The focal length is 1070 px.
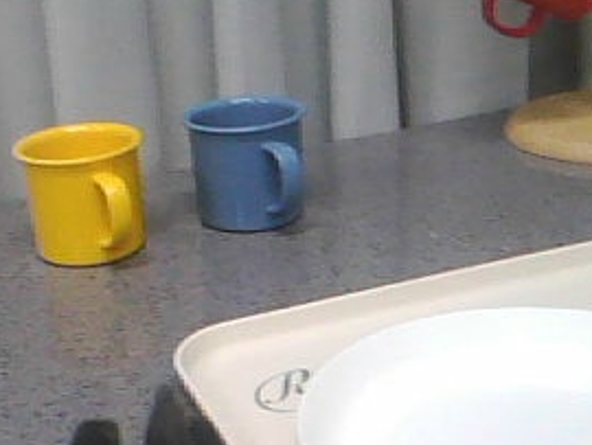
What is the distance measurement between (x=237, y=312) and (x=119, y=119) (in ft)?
0.849

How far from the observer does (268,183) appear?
649 mm

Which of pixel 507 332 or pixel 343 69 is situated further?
pixel 343 69

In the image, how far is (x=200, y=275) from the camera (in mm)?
605

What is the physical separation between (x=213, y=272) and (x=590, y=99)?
0.373 m

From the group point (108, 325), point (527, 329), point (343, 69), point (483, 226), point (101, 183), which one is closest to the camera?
point (527, 329)

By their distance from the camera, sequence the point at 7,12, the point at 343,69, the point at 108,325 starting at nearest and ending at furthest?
1. the point at 108,325
2. the point at 7,12
3. the point at 343,69

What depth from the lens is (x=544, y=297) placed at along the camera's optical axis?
1.803 feet

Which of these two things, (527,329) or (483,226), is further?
(483,226)

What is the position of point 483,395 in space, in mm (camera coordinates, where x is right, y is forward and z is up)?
(77, 460, -72)

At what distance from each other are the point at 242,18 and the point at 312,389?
0.395 metres

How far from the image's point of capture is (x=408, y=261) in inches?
23.86

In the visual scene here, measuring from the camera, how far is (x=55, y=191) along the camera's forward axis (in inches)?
23.95

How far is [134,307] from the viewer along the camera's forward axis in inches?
22.38

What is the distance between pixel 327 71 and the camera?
0.827 metres

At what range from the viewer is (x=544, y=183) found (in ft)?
2.342

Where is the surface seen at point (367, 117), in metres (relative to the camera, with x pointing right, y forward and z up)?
(0.053, 0.835, 0.080)

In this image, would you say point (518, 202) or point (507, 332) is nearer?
point (507, 332)

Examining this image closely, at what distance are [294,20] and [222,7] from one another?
6.1 cm

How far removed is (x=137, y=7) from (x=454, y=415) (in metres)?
0.419

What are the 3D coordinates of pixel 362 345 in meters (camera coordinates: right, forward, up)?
(0.028, 0.470, -0.053)

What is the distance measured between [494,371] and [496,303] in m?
0.077

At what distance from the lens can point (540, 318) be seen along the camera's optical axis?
1.603 ft
